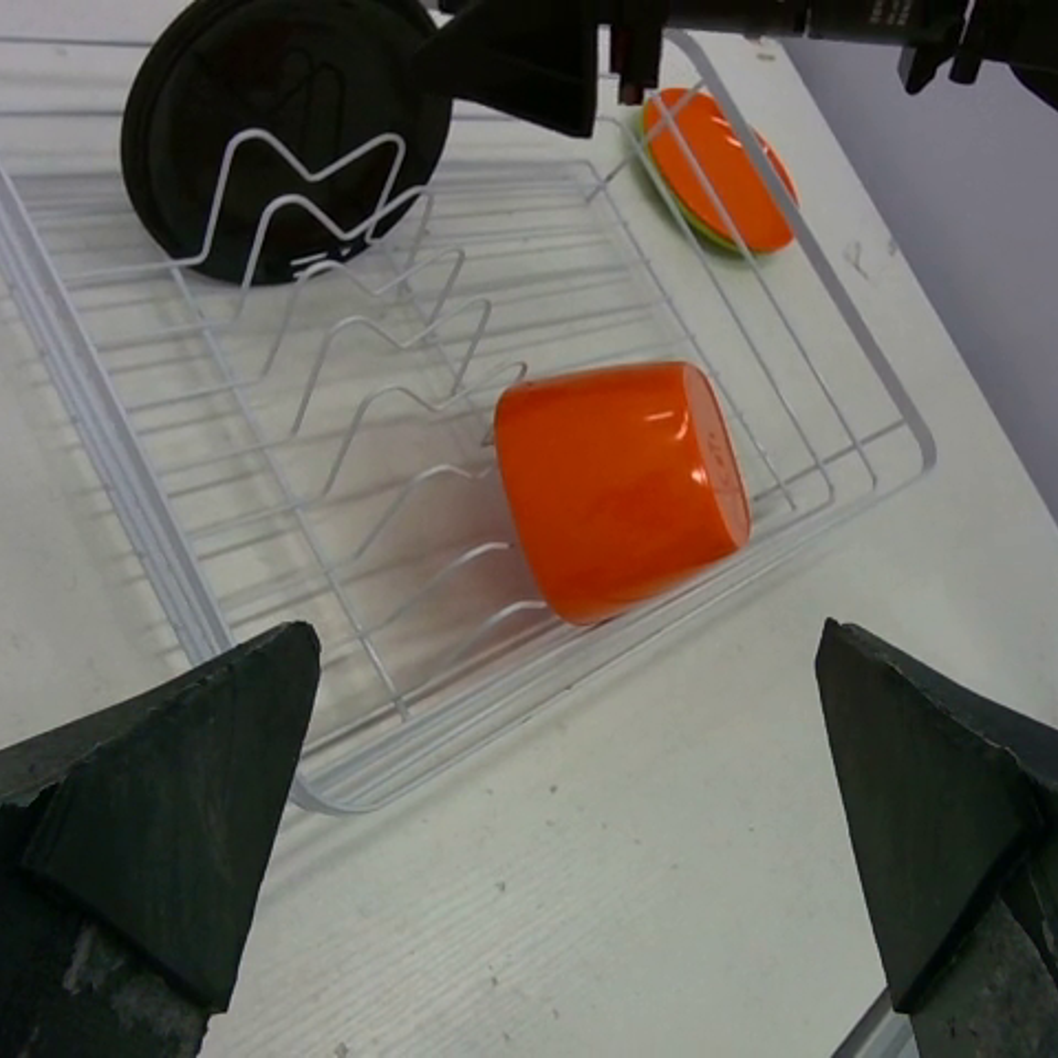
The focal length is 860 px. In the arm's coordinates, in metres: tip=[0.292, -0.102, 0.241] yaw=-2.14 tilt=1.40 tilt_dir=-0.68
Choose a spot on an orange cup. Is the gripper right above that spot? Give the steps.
Orange cup: pixel (622, 483)
Spot straight below the gripper: (240, 865)
Error right in the image ≈ 0.090 m
Error up in the image ≈ 0.131 m
Image right, in the arm's axes = (cos(yaw), sin(yaw)) = (cos(-2.14), sin(-2.14)) = (-0.539, -0.842)
Image up, in the arm's axes = (-sin(yaw), cos(yaw)) = (0.842, -0.539)
Move = error right × image right + error up × image up = 0.090 × (-0.539, -0.842) + 0.131 × (0.842, -0.539) = (0.062, -0.146) m
Goal = tip + move = (0.292, -0.102) + (0.062, -0.146) = (0.354, -0.248) m
Distance to move = √(0.062² + (-0.146)²) = 0.159 m
Lined up (within 0.02 m)? 0.159 ≥ 0.02, so no
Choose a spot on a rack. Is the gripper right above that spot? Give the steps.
Rack: pixel (285, 439)
Spot straight below the gripper: (240, 865)
Error right in the image ≈ -0.018 m, after correcting for the viewing angle (in raw pixels, the point is right of the landing spot)
Error up in the image ≈ 0.181 m
Image right, in the arm's axes = (cos(yaw), sin(yaw)) = (cos(-2.14), sin(-2.14)) = (-0.539, -0.842)
Image up, in the arm's axes = (-sin(yaw), cos(yaw)) = (0.842, -0.539)
Move = error right × image right + error up × image up = -0.018 × (-0.539, -0.842) + 0.181 × (0.842, -0.539) = (0.162, -0.082) m
Goal = tip + move = (0.292, -0.102) + (0.162, -0.082) = (0.454, -0.184) m
Distance to move = √(0.162² + (-0.082)²) = 0.182 m
Lined up (within 0.02 m)? 0.182 ≥ 0.02, so no
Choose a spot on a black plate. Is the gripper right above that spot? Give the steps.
Black plate: pixel (314, 71)
Spot straight below the gripper: (240, 865)
Error right in the image ≈ -0.055 m, after correcting for the viewing angle (in raw pixels, the point is right of the landing spot)
Error up in the image ≈ 0.283 m
Image right, in the arm's axes = (cos(yaw), sin(yaw)) = (cos(-2.14), sin(-2.14)) = (-0.539, -0.842)
Image up, in the arm's axes = (-sin(yaw), cos(yaw)) = (0.842, -0.539)
Move = error right × image right + error up × image up = -0.055 × (-0.539, -0.842) + 0.283 × (0.842, -0.539) = (0.268, -0.106) m
Goal = tip + move = (0.292, -0.102) + (0.268, -0.106) = (0.560, -0.208) m
Distance to move = √(0.268² + (-0.106)²) = 0.288 m
Lined up (within 0.02 m)? 0.288 ≥ 0.02, so no
